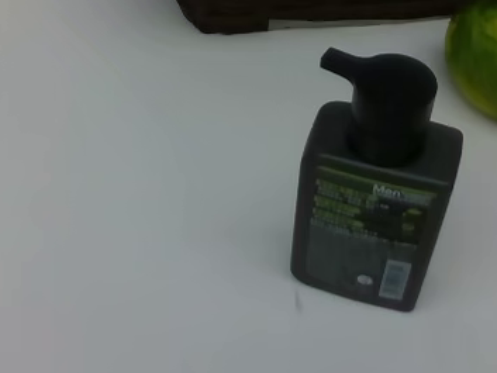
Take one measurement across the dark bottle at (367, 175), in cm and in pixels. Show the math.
True size ≈ 6.1 cm
Edges: (301, 163), (450, 192)
Apparent size = √((450 - 301)² + (192 - 163)²) = 152 px
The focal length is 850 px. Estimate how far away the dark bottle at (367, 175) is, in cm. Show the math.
Depth = focal length × true size / apparent size = 850 × 6.1 / 152 = 34.1 cm
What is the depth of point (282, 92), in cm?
50.8
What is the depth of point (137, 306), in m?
0.41
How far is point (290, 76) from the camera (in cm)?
51.7
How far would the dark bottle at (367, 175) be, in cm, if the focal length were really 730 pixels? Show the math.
Depth = focal length × true size / apparent size = 730 × 6.1 / 152 = 29.3 cm
